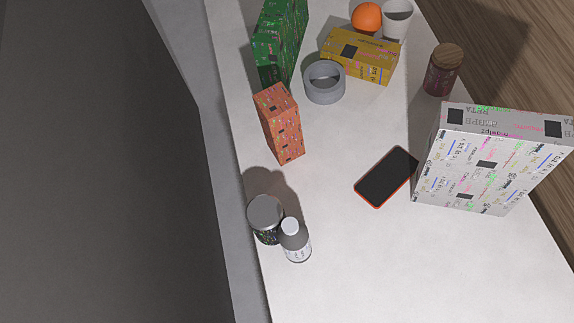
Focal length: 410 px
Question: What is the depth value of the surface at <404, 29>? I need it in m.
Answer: 1.000 m

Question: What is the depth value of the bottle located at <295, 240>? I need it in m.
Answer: 0.727 m

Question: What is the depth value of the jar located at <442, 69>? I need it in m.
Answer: 0.894 m

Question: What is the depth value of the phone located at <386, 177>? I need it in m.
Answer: 0.892 m

